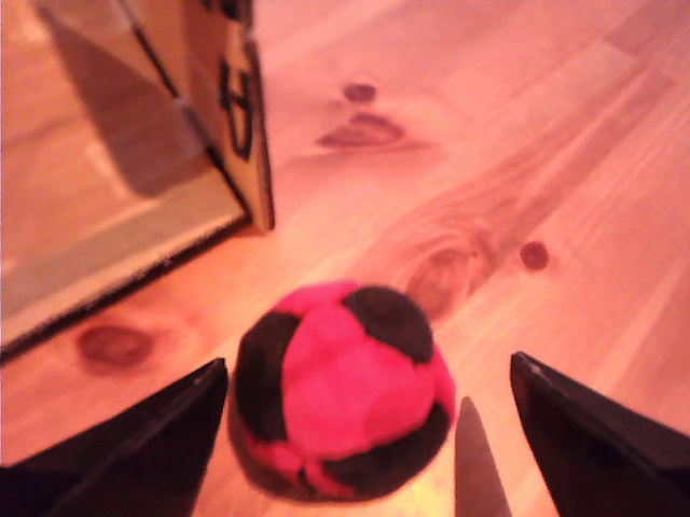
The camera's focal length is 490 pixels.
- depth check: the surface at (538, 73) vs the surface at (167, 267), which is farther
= surface at (538, 73)
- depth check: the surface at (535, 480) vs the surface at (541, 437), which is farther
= surface at (535, 480)
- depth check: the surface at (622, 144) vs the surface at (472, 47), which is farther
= surface at (472, 47)
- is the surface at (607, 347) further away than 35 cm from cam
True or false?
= False.
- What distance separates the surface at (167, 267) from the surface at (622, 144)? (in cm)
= 20.8
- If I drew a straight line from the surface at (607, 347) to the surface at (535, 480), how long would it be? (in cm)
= 5.6
